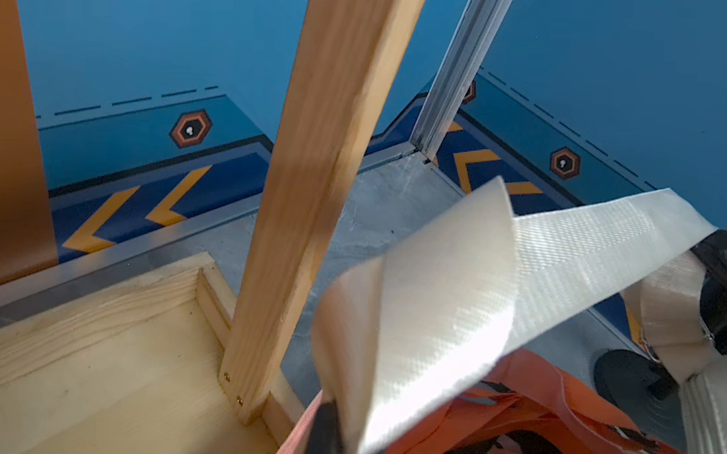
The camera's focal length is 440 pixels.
Find how much deeper point (714, 131) is than point (630, 261) in this image. 31.9 cm
What's the distance from my viewpoint to point (662, 209)? 26.6 cm
How far does the camera sit from point (189, 31)? 37.0 cm
Estimate the distance from the camera to point (7, 290). 40.7 cm
What's the camera's distance to point (91, 190)? 41.4 cm
